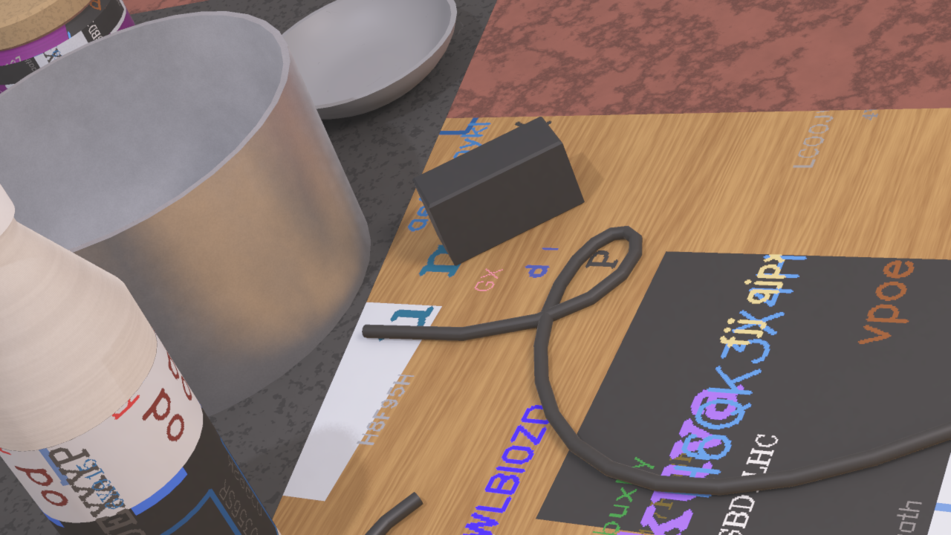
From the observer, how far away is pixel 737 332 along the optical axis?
562 millimetres

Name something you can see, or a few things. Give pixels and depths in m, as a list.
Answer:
- bowl [368,50]: 0.808 m

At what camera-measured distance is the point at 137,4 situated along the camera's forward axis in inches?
114.58

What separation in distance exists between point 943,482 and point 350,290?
26.7cm

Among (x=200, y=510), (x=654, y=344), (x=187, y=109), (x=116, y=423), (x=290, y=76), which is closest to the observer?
(x=116, y=423)

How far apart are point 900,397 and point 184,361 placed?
0.888 ft

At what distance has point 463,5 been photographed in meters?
0.819

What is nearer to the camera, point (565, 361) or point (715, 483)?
point (715, 483)

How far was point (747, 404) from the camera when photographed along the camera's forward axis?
533 mm

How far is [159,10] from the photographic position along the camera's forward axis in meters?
0.945

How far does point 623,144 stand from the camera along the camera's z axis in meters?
0.675

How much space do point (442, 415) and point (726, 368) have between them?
10.7 cm

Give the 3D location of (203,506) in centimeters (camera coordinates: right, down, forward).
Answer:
(-8.6, 7.6, 49.5)

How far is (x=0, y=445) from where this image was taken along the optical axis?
0.467m

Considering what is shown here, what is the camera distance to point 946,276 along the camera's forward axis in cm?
54.7

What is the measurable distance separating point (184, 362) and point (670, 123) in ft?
0.757

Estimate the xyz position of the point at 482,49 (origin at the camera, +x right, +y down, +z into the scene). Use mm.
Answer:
(11, -328, 2349)

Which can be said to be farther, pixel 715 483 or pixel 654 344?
pixel 654 344
